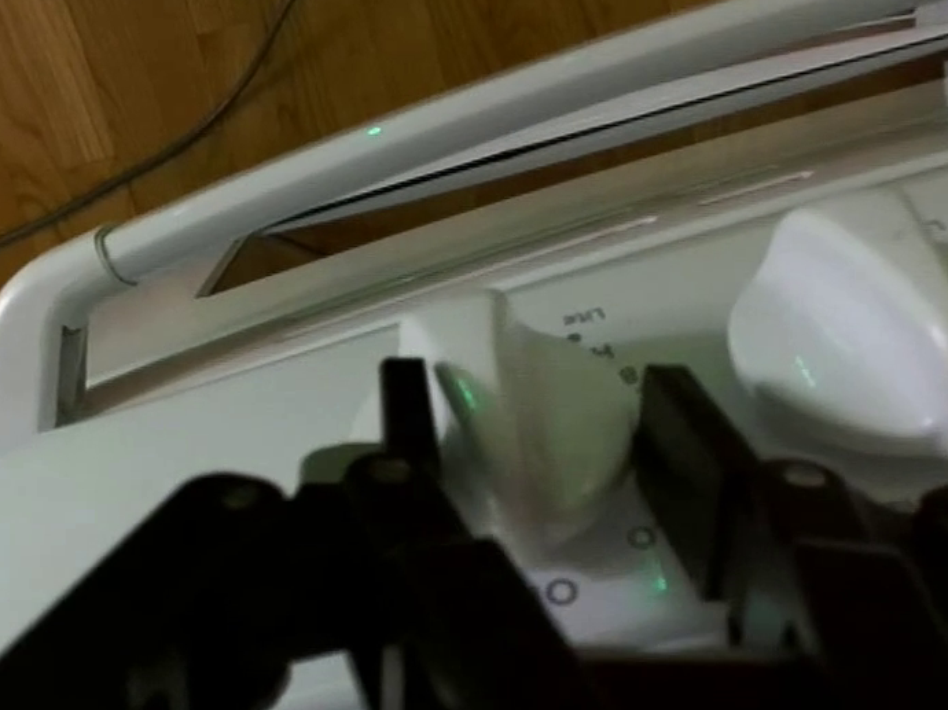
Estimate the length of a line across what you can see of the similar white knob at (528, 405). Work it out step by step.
Physical size ≈ 4.3 cm
Edges: (488, 291), (574, 533)
Size in pixels = sqrt((574 - 488)^2 + (533 - 291)^2) = 257 px
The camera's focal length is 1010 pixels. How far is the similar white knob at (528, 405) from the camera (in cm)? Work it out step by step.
Depth = focal length * physical size / size in pixels = 1010 * 4.3 / 257 = 16.9 cm
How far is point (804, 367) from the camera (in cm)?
17.0
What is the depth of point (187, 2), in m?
1.010
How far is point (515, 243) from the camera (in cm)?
30.7
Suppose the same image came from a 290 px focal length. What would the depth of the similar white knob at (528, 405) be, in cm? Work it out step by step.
Depth = focal length * physical size / size in pixels = 290 * 4.3 / 257 = 4.9 cm
